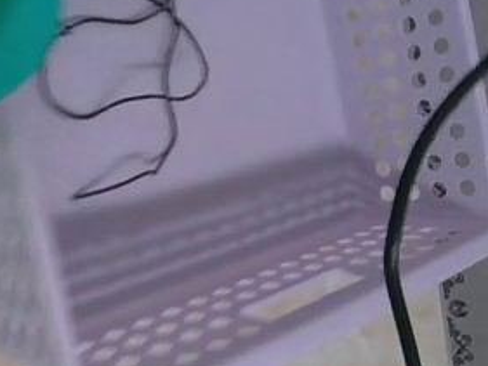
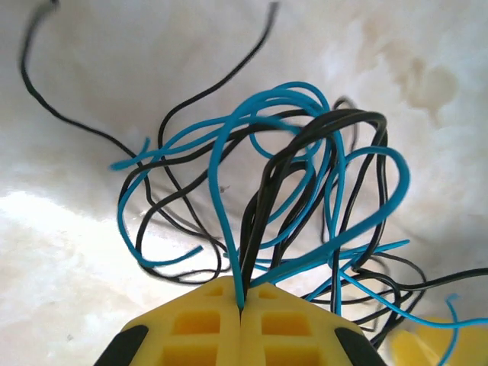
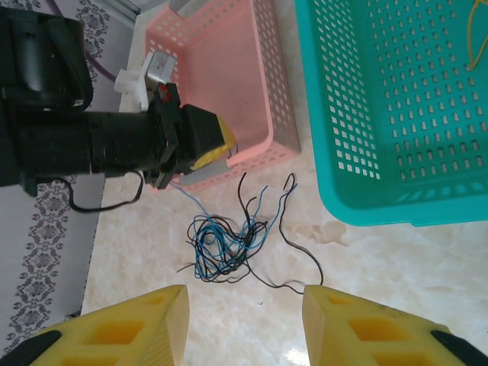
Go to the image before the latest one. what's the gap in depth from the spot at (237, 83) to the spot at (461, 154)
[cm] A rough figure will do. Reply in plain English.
Estimated 6 centimetres.
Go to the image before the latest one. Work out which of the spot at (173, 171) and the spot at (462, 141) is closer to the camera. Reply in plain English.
The spot at (173, 171) is closest.
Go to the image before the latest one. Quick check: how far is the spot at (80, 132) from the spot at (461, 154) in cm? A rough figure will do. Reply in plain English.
I get 21 centimetres.
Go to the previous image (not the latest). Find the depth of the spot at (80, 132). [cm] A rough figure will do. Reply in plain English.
It's roughly 11 centimetres from the lens.
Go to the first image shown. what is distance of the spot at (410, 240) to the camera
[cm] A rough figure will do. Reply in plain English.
Close to 35 centimetres.
